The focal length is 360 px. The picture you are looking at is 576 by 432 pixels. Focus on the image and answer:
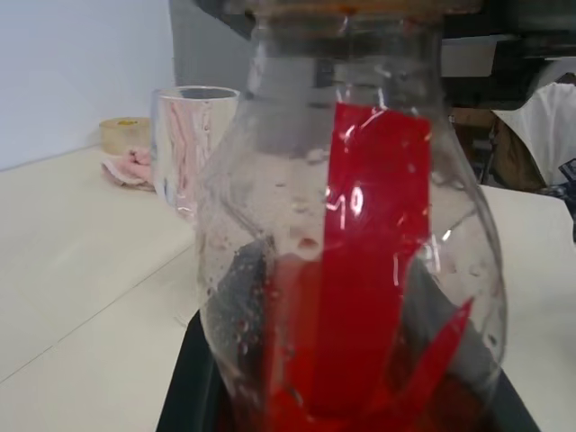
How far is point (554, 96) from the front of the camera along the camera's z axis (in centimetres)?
107.8

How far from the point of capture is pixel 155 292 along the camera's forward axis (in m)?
0.32

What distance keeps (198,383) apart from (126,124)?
67.4 cm

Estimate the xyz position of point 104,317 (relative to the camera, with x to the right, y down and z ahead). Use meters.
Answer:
(-0.151, 0.082, 0.292)

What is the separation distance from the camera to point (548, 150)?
1135 mm

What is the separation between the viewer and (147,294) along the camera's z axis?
1.046ft

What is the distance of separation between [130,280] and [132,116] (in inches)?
21.01

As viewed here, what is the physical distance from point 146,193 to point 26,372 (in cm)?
30.1

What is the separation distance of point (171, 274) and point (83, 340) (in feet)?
0.31

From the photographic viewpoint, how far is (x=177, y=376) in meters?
0.06

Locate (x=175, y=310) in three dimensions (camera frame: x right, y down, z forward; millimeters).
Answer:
(-94, 78, 302)

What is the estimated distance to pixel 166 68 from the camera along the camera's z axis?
2.680 feet

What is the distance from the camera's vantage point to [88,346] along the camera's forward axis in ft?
0.87

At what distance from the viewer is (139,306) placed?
1.004ft

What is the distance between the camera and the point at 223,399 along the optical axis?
6.1cm

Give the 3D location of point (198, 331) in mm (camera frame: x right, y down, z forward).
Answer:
(-16, 21, 66)
